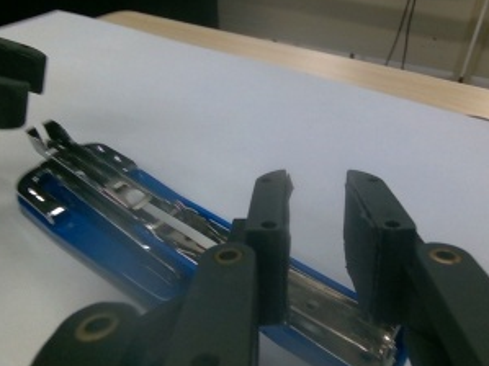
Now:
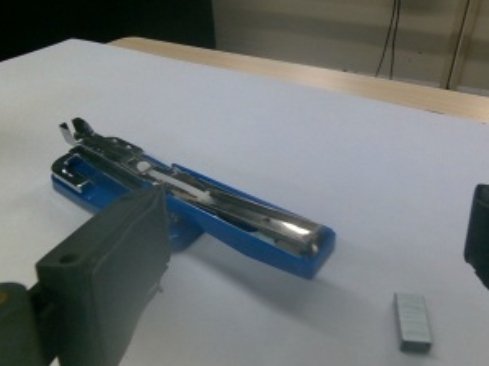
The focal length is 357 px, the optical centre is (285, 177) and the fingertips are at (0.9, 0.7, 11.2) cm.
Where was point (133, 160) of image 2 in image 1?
[122, 187]
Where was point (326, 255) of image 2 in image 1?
out of view
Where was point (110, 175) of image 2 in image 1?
[91, 204]
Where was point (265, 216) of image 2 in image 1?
[311, 298]
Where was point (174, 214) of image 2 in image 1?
[175, 270]
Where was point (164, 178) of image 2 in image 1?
[162, 217]
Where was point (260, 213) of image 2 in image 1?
[303, 290]
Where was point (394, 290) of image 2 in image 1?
out of view
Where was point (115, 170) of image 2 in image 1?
[98, 199]
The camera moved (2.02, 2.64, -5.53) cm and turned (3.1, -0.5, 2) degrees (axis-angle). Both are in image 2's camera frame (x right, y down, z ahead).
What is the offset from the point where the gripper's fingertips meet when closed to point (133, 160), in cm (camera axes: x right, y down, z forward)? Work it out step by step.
In image 1: (122, 187)
Lens distortion: small
With the camera's turn undone = (122, 187) rotated by (-3.1, 0.5, -2) degrees = (126, 212)
Shift in y = 212 - 160 = 52 px
Pixels from centre = 212 - 177 = 35 px
Depth = (focal length × move down - pixels from centre × move ahead) / shift = (357 × 2.64 - 35 × (-5.53)) / 52 = (942.48 - (-193.55)) / 52 = 1136.03 / 52 = 21.8 cm
Right of the camera = (x - centre x) × depth / focal length = (133 - 285) × 21.8 / 357 = -9.3 cm
Down from the camera = (y - centre y) × depth / focal length = (160 - 177) × 21.8 / 357 = -1.0 cm
Offset = (right, down, depth) - fingertips = (-9.3, -1.0, 21.8) - (0.9, 0.7, 11.2) = (-10.2, -1.7, 10.6) cm
Between the fingers? no
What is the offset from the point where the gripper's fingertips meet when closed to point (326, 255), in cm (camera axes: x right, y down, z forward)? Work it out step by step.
In image 1: out of view, so can't triangulate
Depth by eye ≈ 16.1 cm
Right of the camera = (x - centre x) × depth / focal length = (326 - 285) × 16.1 / 357 = 1.8 cm
Down from the camera = (y - centre y) × depth / focal length = (255 - 177) × 16.1 / 357 = 3.5 cm
Offset = (right, down, depth) - fingertips = (1.8, 3.5, 16.1) - (0.9, 0.7, 11.2) = (0.9, 2.8, 4.9) cm
Between the fingers? no
